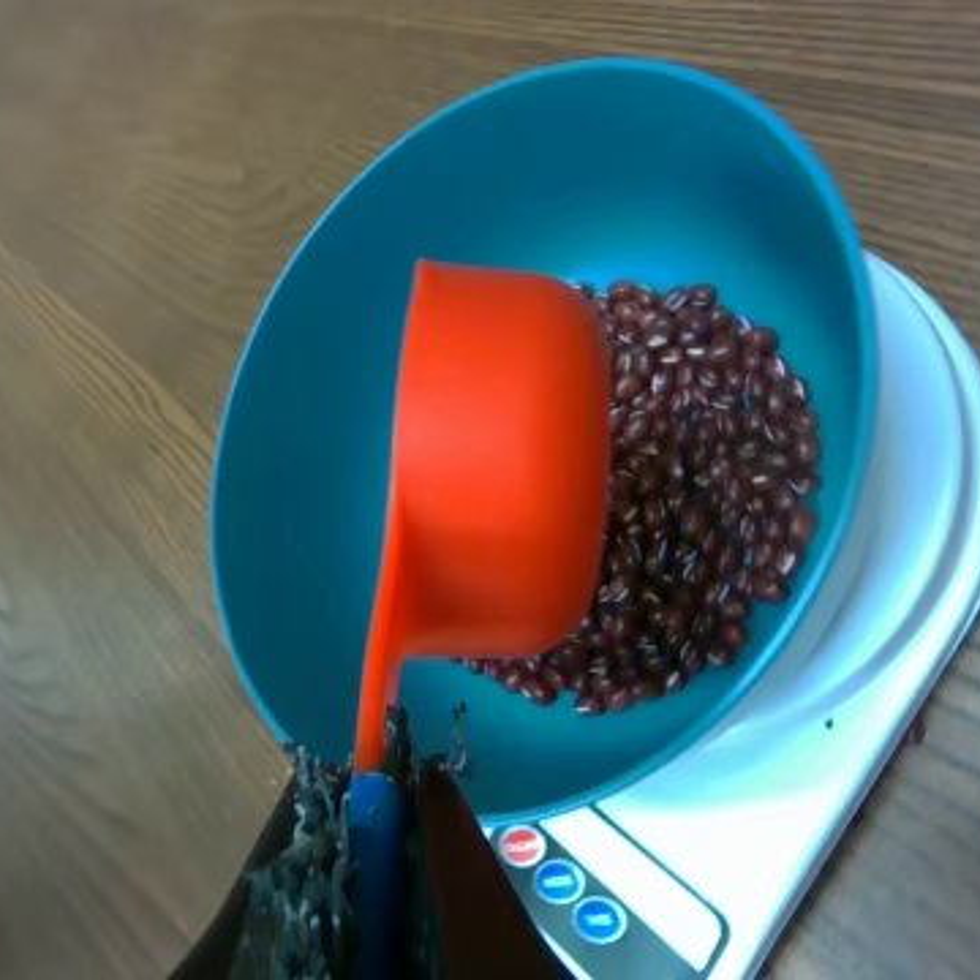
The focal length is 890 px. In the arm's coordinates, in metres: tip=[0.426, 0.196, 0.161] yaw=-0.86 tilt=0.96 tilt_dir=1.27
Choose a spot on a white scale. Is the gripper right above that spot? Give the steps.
White scale: at (662, 875)
Where the gripper would land: (784, 806)
Offset right in the picture: about -0.033 m
Offset up in the picture: about -0.017 m
Picture right, in the arm's axes = (cos(yaw), sin(yaw)) = (cos(-0.86), sin(-0.86)) = (0.652, -0.758)
Picture up, in the arm's axes = (-sin(yaw), cos(yaw)) = (0.758, 0.652)
Move = offset right * picture right + offset up * picture up = -0.033 * (0.652, -0.758) + (-0.017) * (0.758, 0.652) = (-0.034, 0.014) m
Target = tip + move = (0.426, 0.196) + (-0.034, 0.014) = (0.392, 0.210) m
Length of the move = sqrt((-0.034)^2 + 0.014^2) = 0.037 m
Lined up (within 0.02 m)? 0.037 >= 0.02, so no
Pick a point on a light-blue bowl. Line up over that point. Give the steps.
Light-blue bowl: at (602, 172)
Where the gripper would land: (784, 806)
Offset right in the picture: about -0.010 m
Offset up in the picture: about 0.149 m
Picture right, in the arm's axes = (cos(yaw), sin(yaw)) = (cos(-0.86), sin(-0.86)) = (0.652, -0.758)
Picture up, in the arm's axes = (-sin(yaw), cos(yaw)) = (0.758, 0.652)
Move = offset right * picture right + offset up * picture up = -0.010 * (0.652, -0.758) + 0.149 * (0.758, 0.652) = (0.106, 0.105) m
Target = tip + move = (0.426, 0.196) + (0.106, 0.105) = (0.532, 0.301) m
Length of the move = sqrt(0.106^2 + 0.105^2) = 0.149 m
Lined up already (within 0.02 m)? 0.149 >= 0.02, so no
